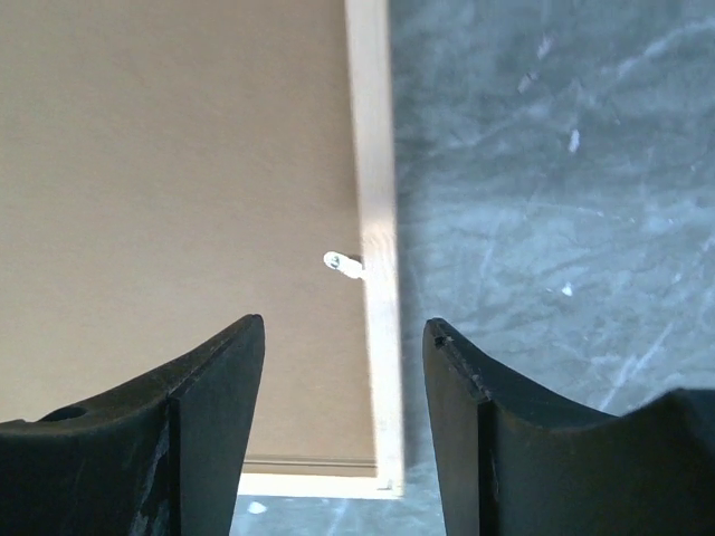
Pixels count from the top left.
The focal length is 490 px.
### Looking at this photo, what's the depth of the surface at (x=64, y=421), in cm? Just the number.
6.9

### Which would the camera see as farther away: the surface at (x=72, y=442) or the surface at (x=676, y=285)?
surface at (x=676, y=285)

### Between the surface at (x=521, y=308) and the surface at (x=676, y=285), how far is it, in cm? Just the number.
6.9

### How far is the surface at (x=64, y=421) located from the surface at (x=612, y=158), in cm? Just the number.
20.9

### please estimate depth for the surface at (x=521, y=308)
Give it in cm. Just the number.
22.8

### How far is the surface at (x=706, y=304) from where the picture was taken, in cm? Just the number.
21.8

